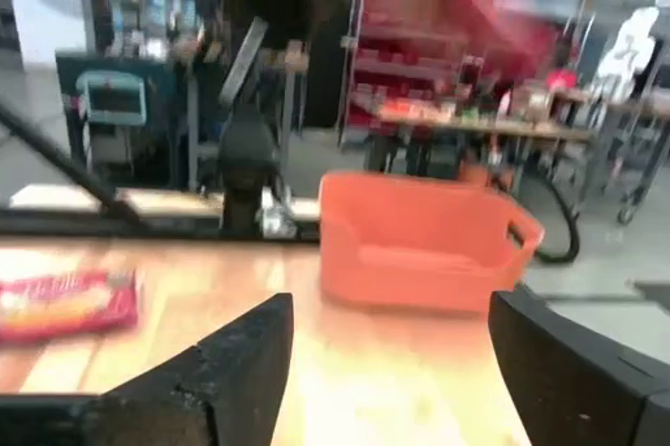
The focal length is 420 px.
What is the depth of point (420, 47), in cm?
363.5
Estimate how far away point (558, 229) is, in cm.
316.6
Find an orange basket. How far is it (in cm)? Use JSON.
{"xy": [420, 251], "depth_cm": 66.1}
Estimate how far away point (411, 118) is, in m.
2.812
